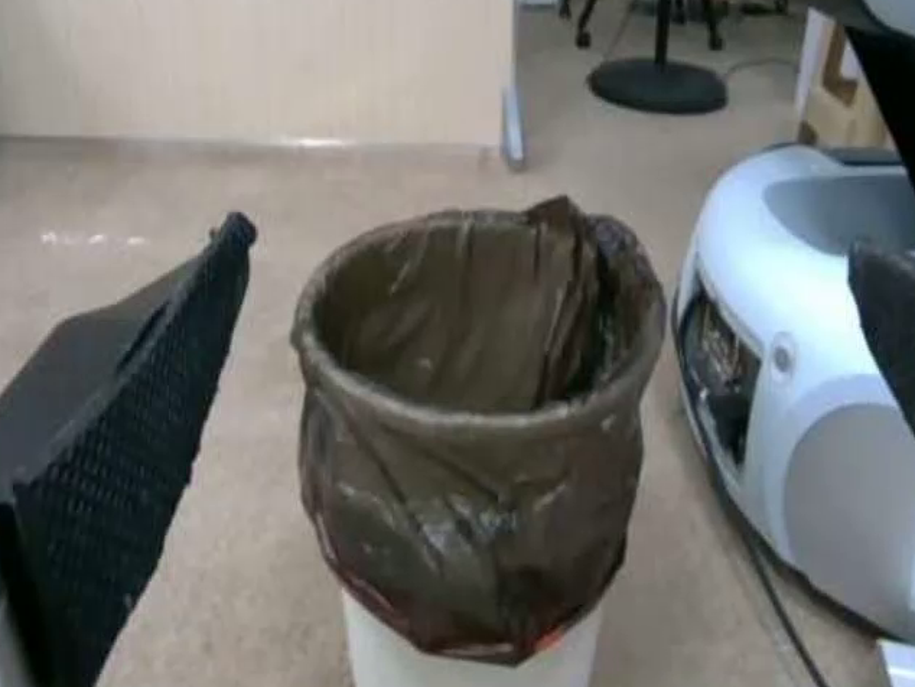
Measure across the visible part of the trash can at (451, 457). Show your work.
Physical span ≈ 22.9 cm
Edge pixels: (298, 461), (640, 454)
Apparent span = √((640 − 298)² + (461 − 454)²) = 342 px
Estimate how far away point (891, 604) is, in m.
0.598
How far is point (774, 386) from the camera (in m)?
0.642
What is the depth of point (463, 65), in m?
1.555
